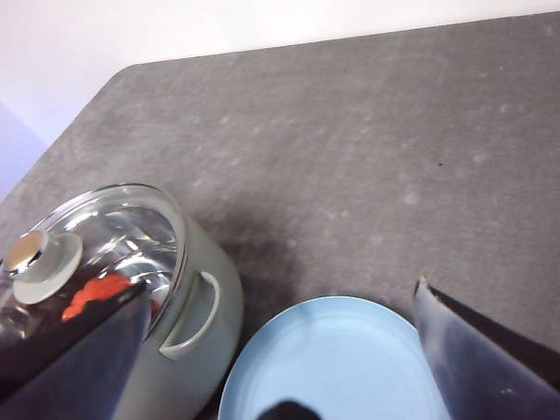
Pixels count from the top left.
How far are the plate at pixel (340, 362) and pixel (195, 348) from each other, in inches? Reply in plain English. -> That's roughly 5.3 inches.
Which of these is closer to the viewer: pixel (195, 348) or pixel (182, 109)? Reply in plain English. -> The nearer one is pixel (195, 348).
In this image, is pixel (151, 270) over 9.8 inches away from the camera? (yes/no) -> yes
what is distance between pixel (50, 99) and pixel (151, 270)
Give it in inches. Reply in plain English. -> 39.5 inches
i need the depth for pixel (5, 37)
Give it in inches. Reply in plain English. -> 43.4 inches or so.
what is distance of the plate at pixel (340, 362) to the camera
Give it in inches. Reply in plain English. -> I'd estimate 15.5 inches.
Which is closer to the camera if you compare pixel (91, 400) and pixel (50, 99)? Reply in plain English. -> Should be pixel (91, 400).
